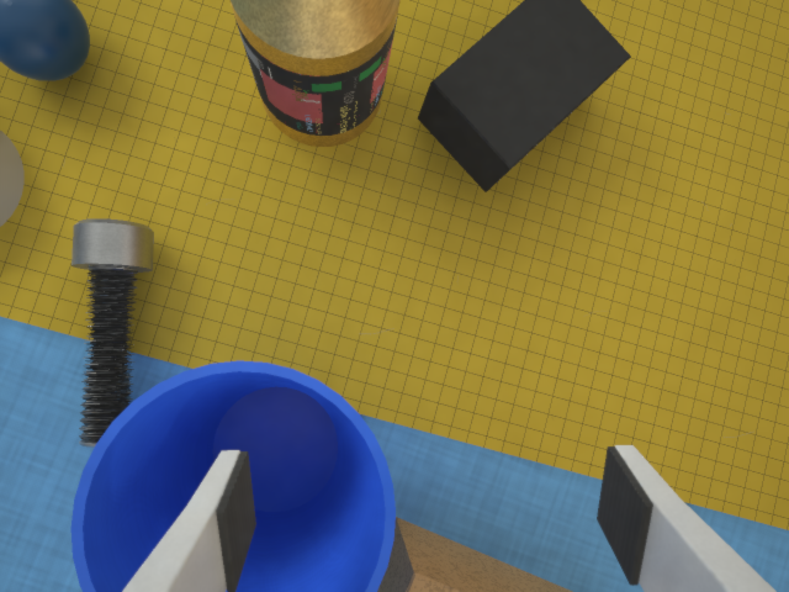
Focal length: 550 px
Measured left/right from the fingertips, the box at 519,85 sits 0.047m to the right.
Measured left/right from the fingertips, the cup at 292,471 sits 0.053m to the left.
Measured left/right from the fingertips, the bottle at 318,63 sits 0.032m to the left.
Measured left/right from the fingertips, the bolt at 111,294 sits 0.124m to the left.
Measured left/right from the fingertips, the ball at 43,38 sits 0.148m to the left.
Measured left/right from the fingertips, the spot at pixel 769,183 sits 0.192m to the right.
